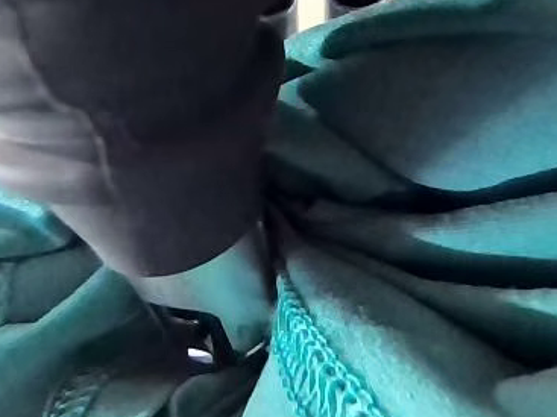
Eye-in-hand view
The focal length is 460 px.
Taking depth into account, the spot at pixel column 160, row 72 and the teal garment seen at column 553, row 214 are 5.9 centimetres apart.
The range from the camera to the teal garment seen at column 553, row 214 is 6.5 centimetres.
From where the picture was taken, the spot at pixel column 122, row 200 is about 6.7 centimetres away.
The distance between the camera and the spot at pixel column 219, row 112 comes out to 6.8 centimetres.
The estimated depth of the spot at pixel column 334, row 379 from the camera is 6.5 centimetres.
The distance from the spot at pixel column 219, row 112 to the spot at pixel column 113, row 117 is 1.5 centimetres.
From the spot at pixel column 352, row 99 to the spot at pixel column 122, row 200 it is 4.5 centimetres.
